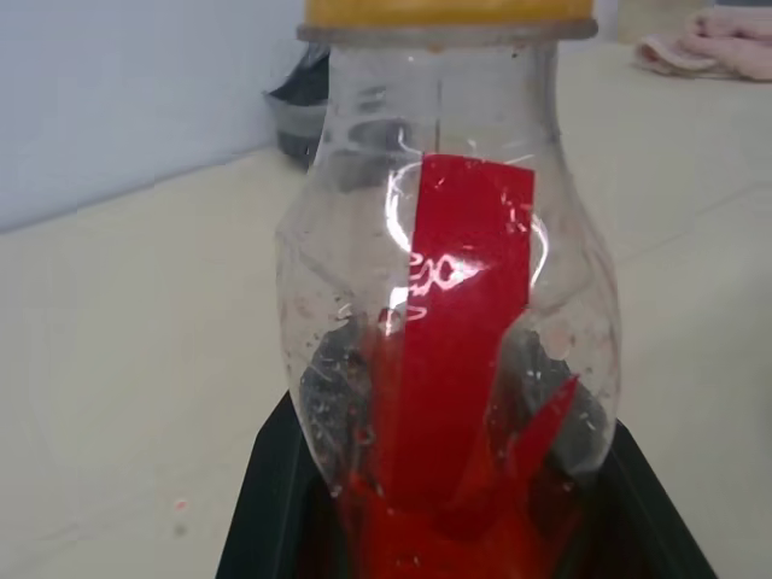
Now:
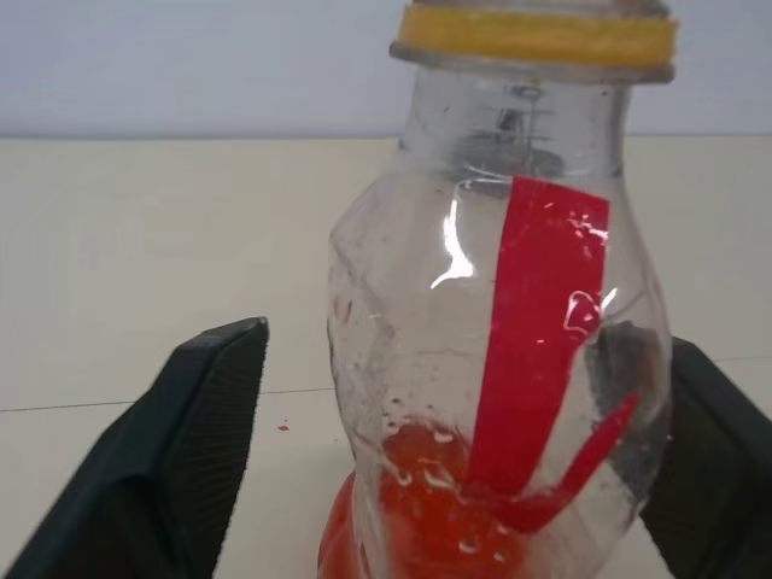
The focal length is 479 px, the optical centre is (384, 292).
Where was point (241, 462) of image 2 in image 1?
on the gripper
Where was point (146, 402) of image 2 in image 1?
on the gripper
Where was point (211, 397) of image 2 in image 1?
on the gripper
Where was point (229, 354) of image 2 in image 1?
on the gripper
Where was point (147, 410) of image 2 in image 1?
on the gripper
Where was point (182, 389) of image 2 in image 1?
on the gripper
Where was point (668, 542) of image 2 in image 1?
on the gripper
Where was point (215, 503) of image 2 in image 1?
on the gripper
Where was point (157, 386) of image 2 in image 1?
on the gripper
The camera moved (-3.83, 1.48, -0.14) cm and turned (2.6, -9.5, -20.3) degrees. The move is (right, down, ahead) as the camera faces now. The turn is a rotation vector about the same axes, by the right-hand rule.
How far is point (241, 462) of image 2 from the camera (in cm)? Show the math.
Same point in image 1: it moves with the camera, so can't triangulate
Depth ≈ 8.1 cm
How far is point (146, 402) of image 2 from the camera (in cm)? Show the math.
Same point in image 1: it moves with the camera, so can't triangulate
Depth ≈ 6.5 cm
